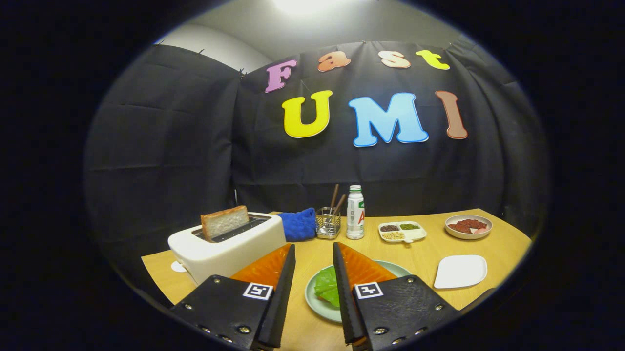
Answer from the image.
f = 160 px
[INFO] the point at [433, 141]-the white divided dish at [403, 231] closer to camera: white divided dish at [403, 231]
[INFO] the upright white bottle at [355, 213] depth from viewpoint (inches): 19.6
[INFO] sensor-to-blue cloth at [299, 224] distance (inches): 21.0
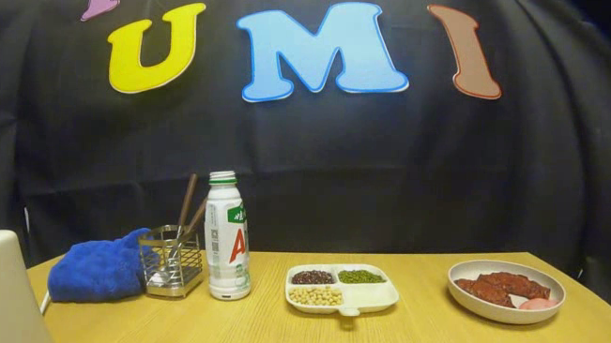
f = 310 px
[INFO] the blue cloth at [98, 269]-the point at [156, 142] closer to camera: blue cloth at [98, 269]
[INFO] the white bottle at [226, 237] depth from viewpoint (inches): 15.9
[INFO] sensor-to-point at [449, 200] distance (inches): 25.2
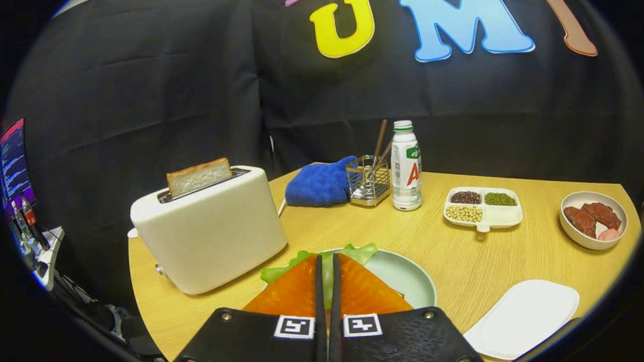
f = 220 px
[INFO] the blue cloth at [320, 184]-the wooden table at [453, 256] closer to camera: wooden table
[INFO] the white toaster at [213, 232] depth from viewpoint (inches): 10.7
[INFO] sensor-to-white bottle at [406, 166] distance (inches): 16.5
